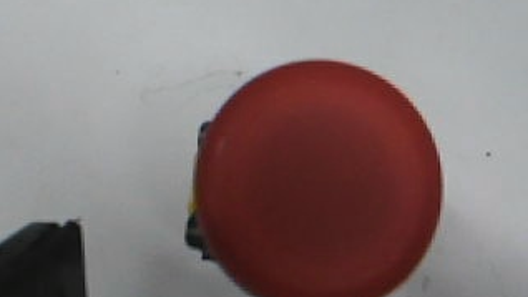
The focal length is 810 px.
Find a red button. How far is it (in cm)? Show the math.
Location: (317, 176)
Opposite edges: (196, 187), (440, 187)
Apparent size = 440 - 196 = 244 px
Real size ≈ 3.8 cm
Distance from the camera = focal length * real size / apparent size = 810 * 3.8 / 244 = 12.6 cm
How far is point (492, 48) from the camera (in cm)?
21.3
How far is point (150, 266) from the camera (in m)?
0.190
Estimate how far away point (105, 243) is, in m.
0.190
